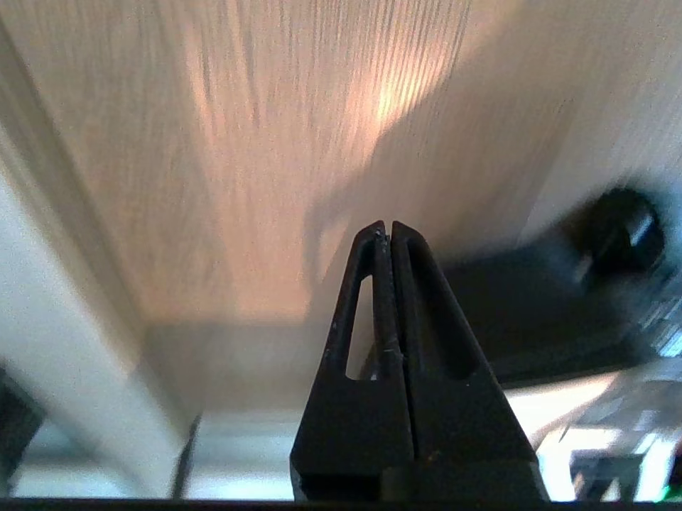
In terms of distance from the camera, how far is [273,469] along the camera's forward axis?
34.01 inches

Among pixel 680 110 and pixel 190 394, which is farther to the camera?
pixel 190 394

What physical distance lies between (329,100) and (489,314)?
0.246m

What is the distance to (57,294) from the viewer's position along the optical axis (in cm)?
48.3

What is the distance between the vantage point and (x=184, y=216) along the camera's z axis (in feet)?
1.713

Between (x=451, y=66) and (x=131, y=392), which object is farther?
(x=131, y=392)

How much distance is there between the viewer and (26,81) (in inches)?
15.50

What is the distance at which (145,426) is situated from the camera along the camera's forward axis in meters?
0.731

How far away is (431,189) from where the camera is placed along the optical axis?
1.655 ft

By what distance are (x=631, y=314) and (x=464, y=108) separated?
0.227 meters

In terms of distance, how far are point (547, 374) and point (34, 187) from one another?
0.456m

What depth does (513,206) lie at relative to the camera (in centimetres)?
52.7

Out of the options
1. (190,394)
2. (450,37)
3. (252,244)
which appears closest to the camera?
(450,37)

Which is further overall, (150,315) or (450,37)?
(150,315)

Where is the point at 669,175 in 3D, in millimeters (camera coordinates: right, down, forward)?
(357, -87, 496)

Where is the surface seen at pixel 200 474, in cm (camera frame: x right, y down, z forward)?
(-26.5, 41.3, 86.4)

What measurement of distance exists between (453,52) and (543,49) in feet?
0.254

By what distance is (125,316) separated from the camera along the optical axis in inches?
24.20

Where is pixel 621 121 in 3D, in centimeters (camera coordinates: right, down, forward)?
(27.3, -13.1, 44.6)

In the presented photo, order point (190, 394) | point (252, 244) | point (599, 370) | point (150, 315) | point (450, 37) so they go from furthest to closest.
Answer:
point (190, 394)
point (150, 315)
point (252, 244)
point (450, 37)
point (599, 370)

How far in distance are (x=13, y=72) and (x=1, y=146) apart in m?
0.061

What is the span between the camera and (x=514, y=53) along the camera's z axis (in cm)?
39.5

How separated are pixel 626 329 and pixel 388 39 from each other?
0.970 feet
